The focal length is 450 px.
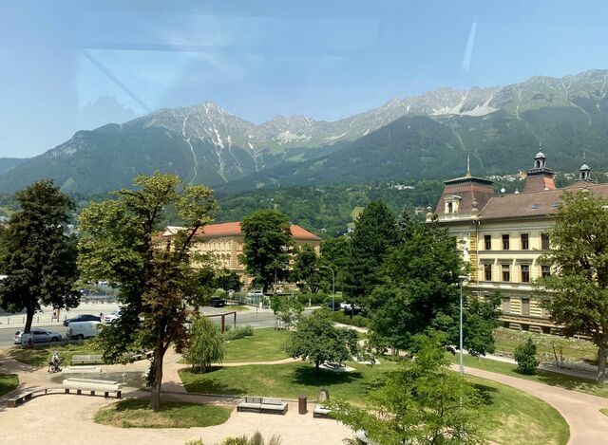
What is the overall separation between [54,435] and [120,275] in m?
6.73

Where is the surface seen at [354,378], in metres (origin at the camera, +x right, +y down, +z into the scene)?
(3.19, 9.78, 28.22)

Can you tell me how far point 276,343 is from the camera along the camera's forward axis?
132 feet

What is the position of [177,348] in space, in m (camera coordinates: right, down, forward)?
(-6.10, 6.08, 21.64)

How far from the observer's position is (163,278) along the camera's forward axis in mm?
20781

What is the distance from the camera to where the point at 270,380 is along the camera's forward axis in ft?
87.9

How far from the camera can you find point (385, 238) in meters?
59.2

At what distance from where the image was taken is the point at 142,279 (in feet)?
68.5

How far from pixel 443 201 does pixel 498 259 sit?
11612 millimetres

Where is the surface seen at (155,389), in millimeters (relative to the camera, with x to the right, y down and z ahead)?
(-6949, 7815, 21016)

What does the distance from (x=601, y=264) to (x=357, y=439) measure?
2467cm

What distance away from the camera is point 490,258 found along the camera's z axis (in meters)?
53.7

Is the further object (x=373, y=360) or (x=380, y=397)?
(x=373, y=360)

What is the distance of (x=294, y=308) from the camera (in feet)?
117

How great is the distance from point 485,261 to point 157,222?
43.9 m

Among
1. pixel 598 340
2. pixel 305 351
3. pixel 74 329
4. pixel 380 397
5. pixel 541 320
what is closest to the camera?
pixel 380 397

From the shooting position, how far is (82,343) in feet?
122

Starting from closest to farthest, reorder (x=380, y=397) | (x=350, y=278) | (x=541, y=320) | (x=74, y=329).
(x=380, y=397) → (x=74, y=329) → (x=541, y=320) → (x=350, y=278)

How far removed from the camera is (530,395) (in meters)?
27.4

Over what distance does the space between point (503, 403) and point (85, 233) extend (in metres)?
23.1

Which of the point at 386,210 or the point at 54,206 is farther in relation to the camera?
the point at 386,210

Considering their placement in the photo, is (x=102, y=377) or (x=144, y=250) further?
(x=102, y=377)

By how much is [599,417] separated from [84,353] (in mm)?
33295
